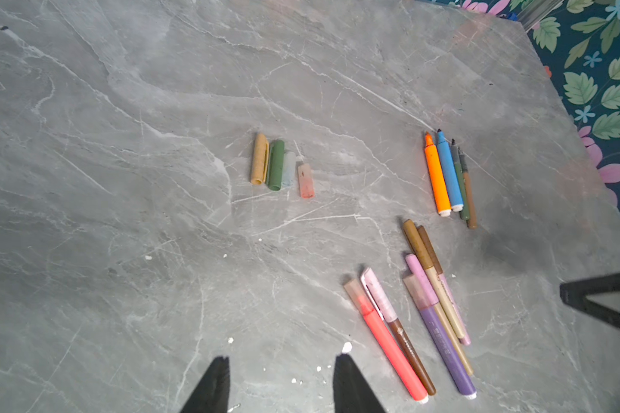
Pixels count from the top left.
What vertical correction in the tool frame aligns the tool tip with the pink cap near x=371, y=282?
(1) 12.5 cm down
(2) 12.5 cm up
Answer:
(1)
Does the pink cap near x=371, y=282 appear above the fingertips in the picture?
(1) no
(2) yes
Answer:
(2)
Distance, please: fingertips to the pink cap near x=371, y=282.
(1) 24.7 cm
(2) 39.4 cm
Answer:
(1)
